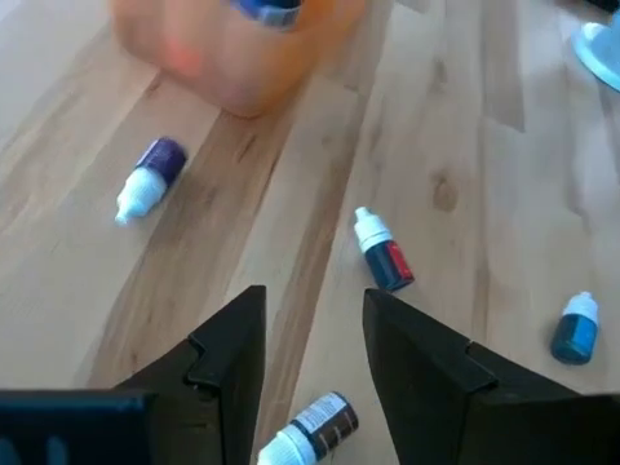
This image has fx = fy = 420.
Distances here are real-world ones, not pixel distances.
What is the direct line distance between point (160, 47) and point (377, 34)?
~18.7 centimetres.
i need the depth for point (395, 283)
~21.6 centimetres.
i need the depth for point (342, 388)
~19.5 centimetres.
